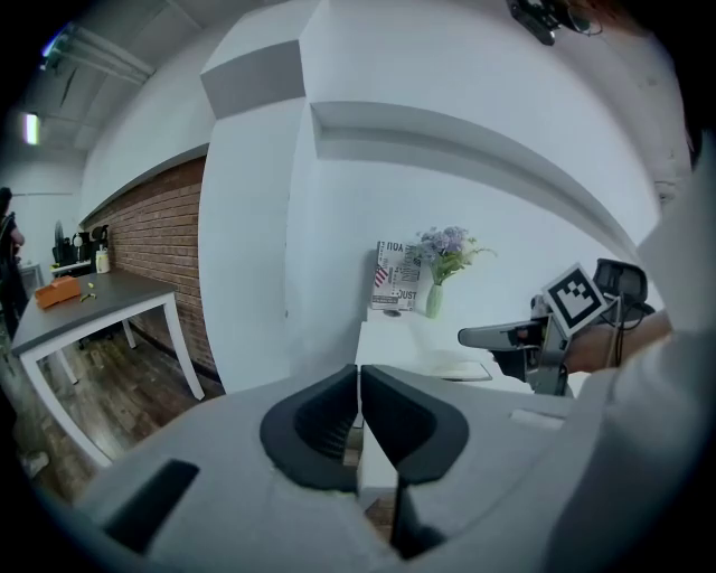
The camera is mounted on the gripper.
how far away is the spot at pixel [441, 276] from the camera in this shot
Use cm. 56.1 cm.
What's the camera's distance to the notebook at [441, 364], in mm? 318 mm.
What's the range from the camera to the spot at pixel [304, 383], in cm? 7.8 cm.
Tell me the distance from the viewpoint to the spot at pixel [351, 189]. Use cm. 60.1 cm.
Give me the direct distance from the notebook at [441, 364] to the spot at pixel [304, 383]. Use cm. 33.4 cm.
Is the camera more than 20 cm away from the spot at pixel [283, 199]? Yep.
